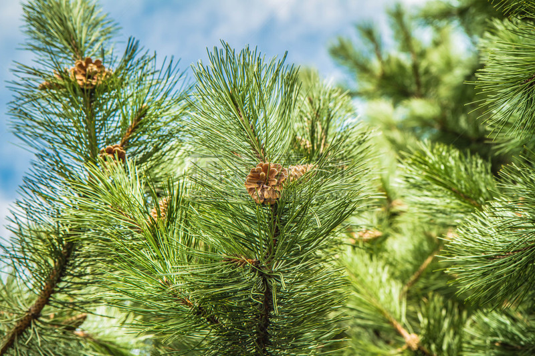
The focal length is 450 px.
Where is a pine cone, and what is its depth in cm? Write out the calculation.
Pixel: (266, 182)
Edges: (253, 200), (279, 164)
Apparent span = √((279 − 253)² + (200 − 164)²) = 44 px
True span ≈ 5.1 cm
Distance from the camera = focal length × true span ÷ apparent span = 450 × 5.1 ÷ 44 = 52.2 cm
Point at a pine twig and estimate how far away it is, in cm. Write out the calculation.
Pixel: (267, 290)
Edges: (261, 354), (275, 203)
Apparent span = √((275 − 261)² + (354 − 203)²) = 152 px
True span ≈ 18.5 cm
Distance from the camera = focal length × true span ÷ apparent span = 450 × 18.5 ÷ 152 = 54.8 cm
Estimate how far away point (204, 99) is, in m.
0.581
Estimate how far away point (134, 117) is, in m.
0.698
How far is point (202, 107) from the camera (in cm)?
58.4
